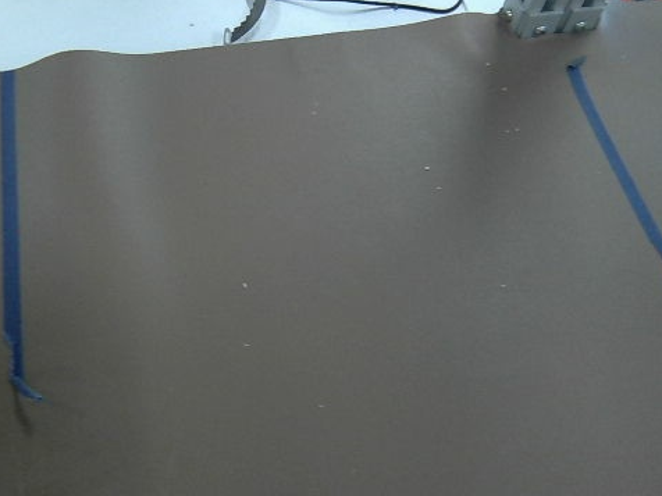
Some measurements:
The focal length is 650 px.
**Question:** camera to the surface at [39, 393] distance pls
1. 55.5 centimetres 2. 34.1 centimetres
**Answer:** 2.

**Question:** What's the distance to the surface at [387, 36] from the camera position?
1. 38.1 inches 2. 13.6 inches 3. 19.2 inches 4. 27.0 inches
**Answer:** 3.

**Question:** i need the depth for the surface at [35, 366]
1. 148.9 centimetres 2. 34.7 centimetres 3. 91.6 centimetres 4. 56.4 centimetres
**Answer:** 2.

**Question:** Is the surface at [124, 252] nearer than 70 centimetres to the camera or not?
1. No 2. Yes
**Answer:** 2.

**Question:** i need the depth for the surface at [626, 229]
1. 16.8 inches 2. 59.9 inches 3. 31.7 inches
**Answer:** 1.

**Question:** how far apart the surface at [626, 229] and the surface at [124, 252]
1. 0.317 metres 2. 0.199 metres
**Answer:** 1.

